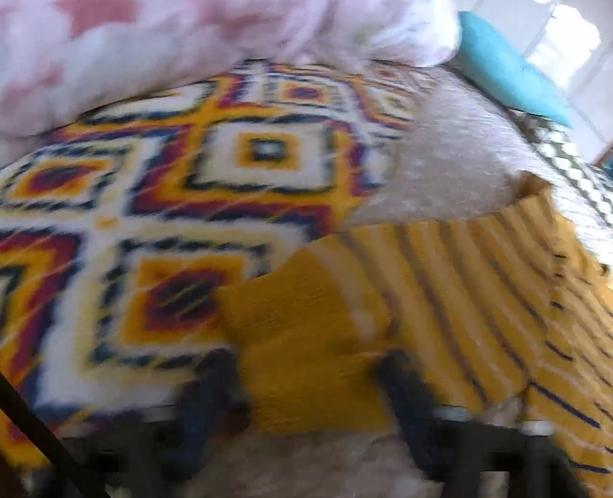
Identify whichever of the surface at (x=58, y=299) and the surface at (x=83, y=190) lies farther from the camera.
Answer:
surface at (x=83, y=190)
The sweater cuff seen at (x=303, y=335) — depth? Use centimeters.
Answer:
12.2
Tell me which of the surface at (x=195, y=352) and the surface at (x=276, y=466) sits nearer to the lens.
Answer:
surface at (x=276, y=466)
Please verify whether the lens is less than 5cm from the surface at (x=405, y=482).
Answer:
No
